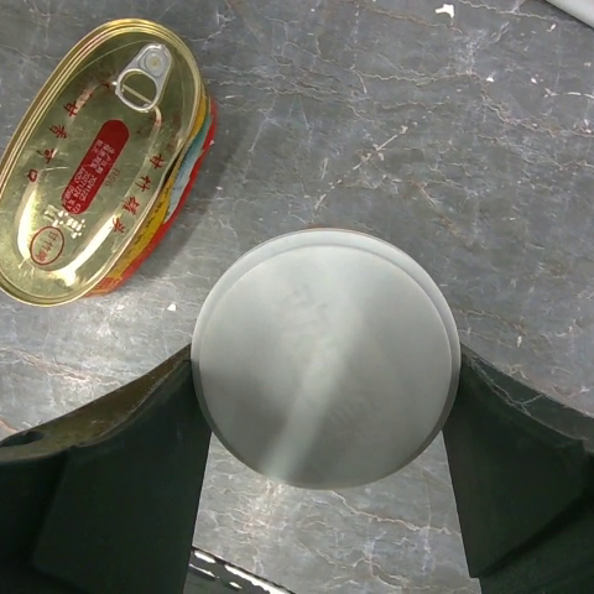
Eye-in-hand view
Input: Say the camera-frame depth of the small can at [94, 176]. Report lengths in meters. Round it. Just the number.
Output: 0.23
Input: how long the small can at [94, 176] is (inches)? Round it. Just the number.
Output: 6
